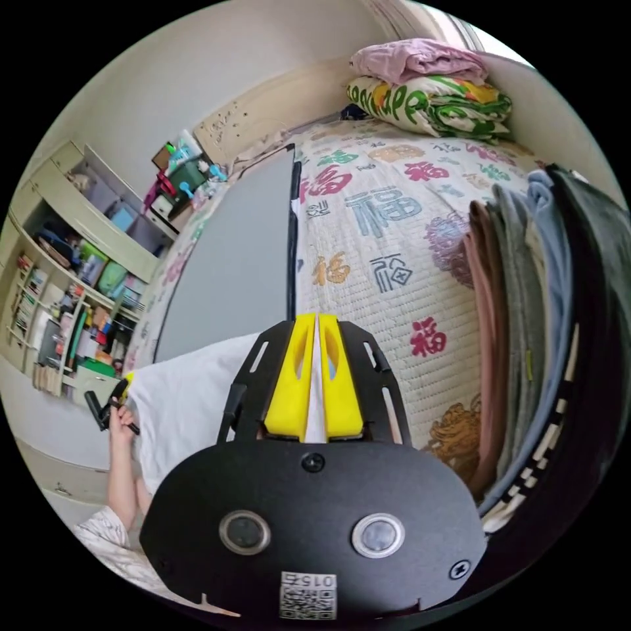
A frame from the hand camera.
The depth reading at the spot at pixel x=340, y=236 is 368 mm.
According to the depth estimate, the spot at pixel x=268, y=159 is 1002 mm from the camera.
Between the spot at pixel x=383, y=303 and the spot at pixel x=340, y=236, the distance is 184 mm.
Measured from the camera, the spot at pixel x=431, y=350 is 222 mm away.
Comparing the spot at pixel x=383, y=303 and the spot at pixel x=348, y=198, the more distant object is the spot at pixel x=348, y=198.
